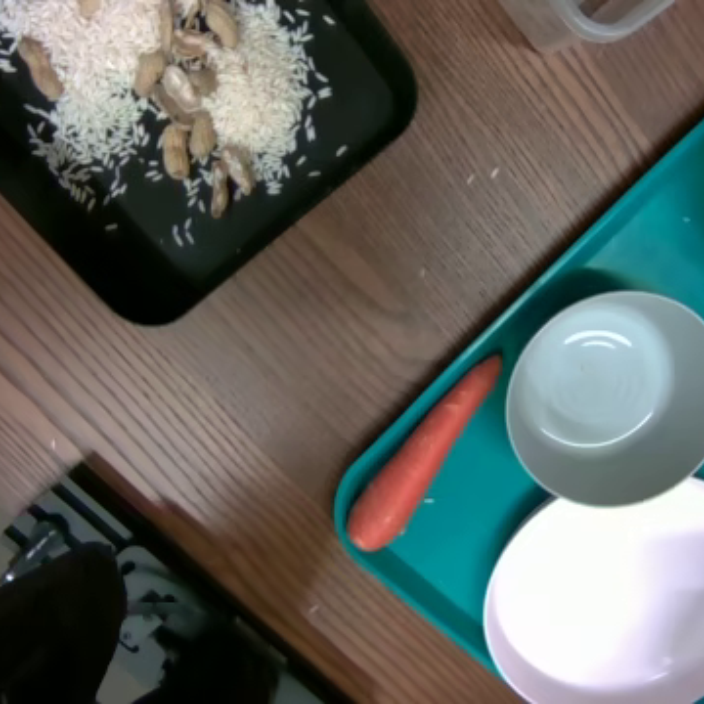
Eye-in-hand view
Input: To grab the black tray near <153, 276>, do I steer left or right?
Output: That's left.
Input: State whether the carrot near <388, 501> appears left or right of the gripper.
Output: I'm going with left.
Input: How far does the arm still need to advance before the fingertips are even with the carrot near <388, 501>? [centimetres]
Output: It's 22 centimetres.
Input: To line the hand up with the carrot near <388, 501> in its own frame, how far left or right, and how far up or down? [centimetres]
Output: The alignment correction needed for the carrot near <388, 501> in the tool frame is 2 centimetres to the left and 16 centimetres down.
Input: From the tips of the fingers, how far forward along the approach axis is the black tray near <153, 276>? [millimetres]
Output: 257 millimetres.
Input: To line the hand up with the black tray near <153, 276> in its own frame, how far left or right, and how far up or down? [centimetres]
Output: It's 15 centimetres to the left and 4 centimetres down in the gripper's frame.
